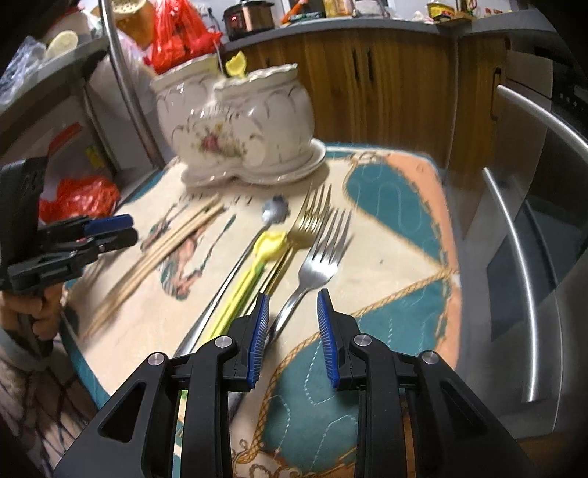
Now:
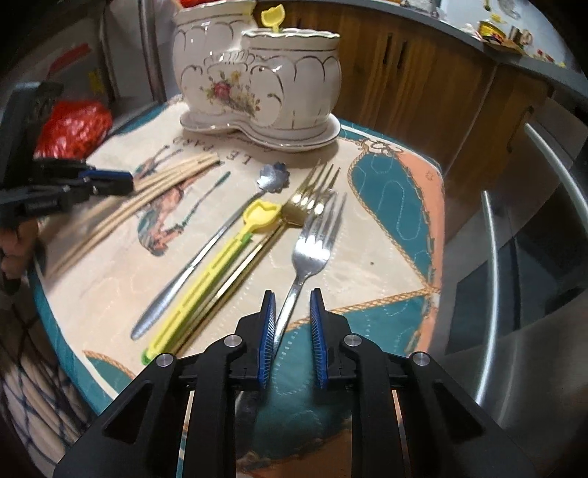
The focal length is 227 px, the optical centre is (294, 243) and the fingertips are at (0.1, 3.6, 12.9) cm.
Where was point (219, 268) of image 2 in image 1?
[239, 298]
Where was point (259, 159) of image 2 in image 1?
[260, 197]
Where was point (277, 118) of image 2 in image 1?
[265, 156]
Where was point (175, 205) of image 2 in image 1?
[191, 254]
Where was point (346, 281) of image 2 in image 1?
[359, 284]
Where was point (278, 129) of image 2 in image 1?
[269, 166]
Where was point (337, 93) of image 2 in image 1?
[312, 119]
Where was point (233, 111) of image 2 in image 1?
[226, 159]
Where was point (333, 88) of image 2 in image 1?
[307, 115]
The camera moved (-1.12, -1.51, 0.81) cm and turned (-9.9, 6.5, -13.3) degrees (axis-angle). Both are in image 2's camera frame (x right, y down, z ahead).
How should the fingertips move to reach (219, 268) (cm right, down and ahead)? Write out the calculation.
Same point in image 1: (239, 298)
Lens distortion: small
Corrected for the turn = (239, 298) rotated by (9.9, -6.5, 13.3) degrees = (206, 242)
Parallax in y = 242 − 268 = -26 px
Pixels from centre = 242 − 243 = -1 px
Depth = (focal length × move down − pixels from centre × move ahead) / parallax = (227 × (-1.51) − (-1) × 0.81) / (-26) = (-342.77 − (-0.81)) / (-26) = -341.96 / (-26) = 13.2 cm
Right of the camera = (x − centre x) × depth / focal length = (219 − 294) × 13.2 / 227 = -4.4 cm
Down from the camera = (y − centre y) × depth / focal length = (268 − 243) × 13.2 / 227 = 1.5 cm
Offset = (right, down, depth) − fingertips = (-4.4, 1.5, 13.2) − (0.1, 3.6, 12.9) = (-4.5, -2.1, 0.3) cm
Would closing now pinch that exact spot? no
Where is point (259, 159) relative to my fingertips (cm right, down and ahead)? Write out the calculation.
Same point in image 1: (260, 197)
Lens distortion: too large to triangulate
Depth by eye ≈ 20.6 cm
Right of the camera ≈ -3.3 cm
Down from the camera ≈ -8.0 cm
Offset = (right, down, depth) − fingertips = (-3.3, -8.0, 20.6) − (0.1, 3.6, 12.9) = (-3.4, -11.6, 7.7) cm
Would closing now pinch that exact spot? no
